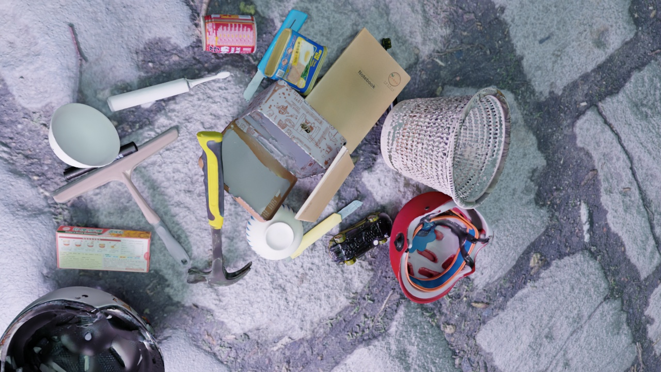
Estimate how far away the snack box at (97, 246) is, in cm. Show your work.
Opposite edges: (56, 246), (150, 251)
True size ≈ 17.2 cm
Size in pixels = √((150 − 56)² + (251 − 246)²) = 94 px
Focal length ≈ 470 px
Distance from the camera = focal length × true size ÷ size in pixels = 470 × 17.2 ÷ 94 = 86.0 cm
